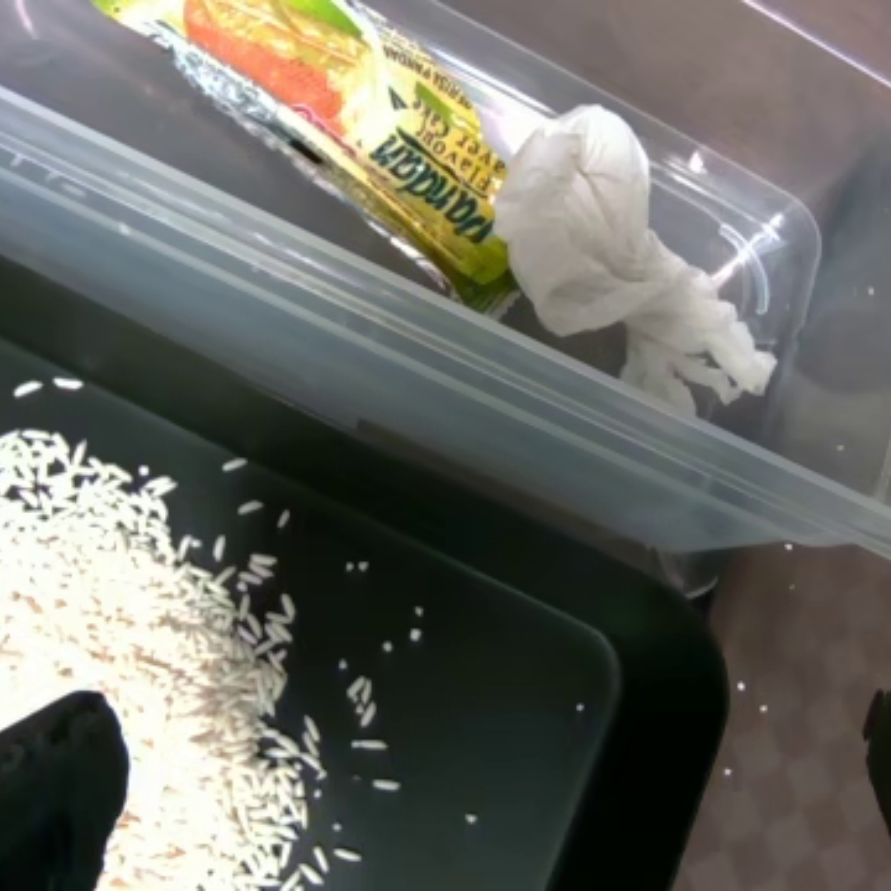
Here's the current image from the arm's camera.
What's the camera's distance to the snack wrapper at pixel (340,90)?
=> 22.6 cm.
Where does the black tray at pixel (553,696) sit laterally compared with the fingertips?
=> Right 1.7 cm.
move needed by the fingertips to reach the white tissue at pixel (597,273), gripper frame
=> Right 2.6 cm, up 2.4 cm, forward 12.3 cm.
After going 19 cm forward, am I still short of the black tray at pixel (553,696)? (yes/no)
=> No.
The snack wrapper at pixel (340,90) sideways from the fingers: how far?
=> Left 4.2 cm.
